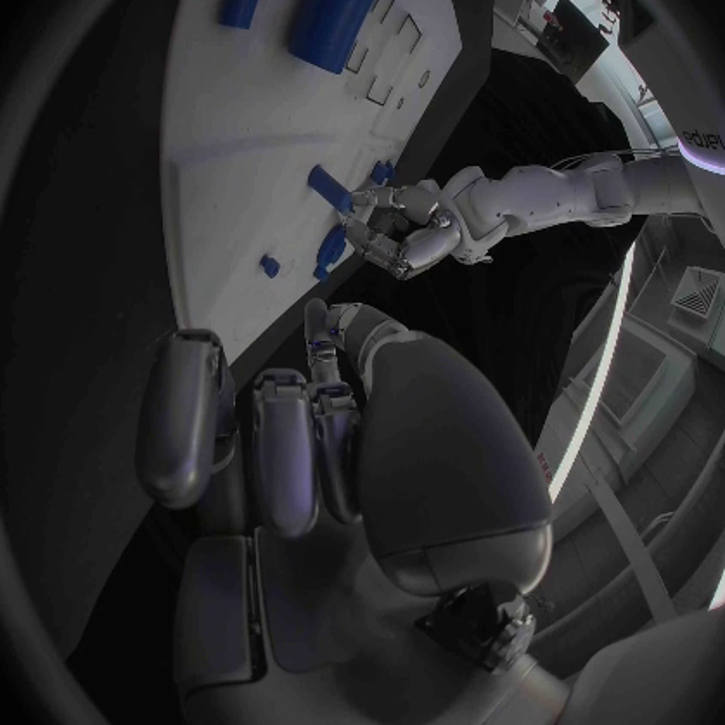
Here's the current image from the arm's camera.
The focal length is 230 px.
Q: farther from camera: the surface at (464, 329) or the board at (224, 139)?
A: the surface at (464, 329)
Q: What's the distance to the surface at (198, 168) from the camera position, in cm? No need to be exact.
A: 8 cm
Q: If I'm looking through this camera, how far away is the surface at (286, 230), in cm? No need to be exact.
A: 19 cm
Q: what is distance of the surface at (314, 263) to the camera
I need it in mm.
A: 327 mm
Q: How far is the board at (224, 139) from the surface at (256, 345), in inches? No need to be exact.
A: 10 in
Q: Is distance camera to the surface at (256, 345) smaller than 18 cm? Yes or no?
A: no
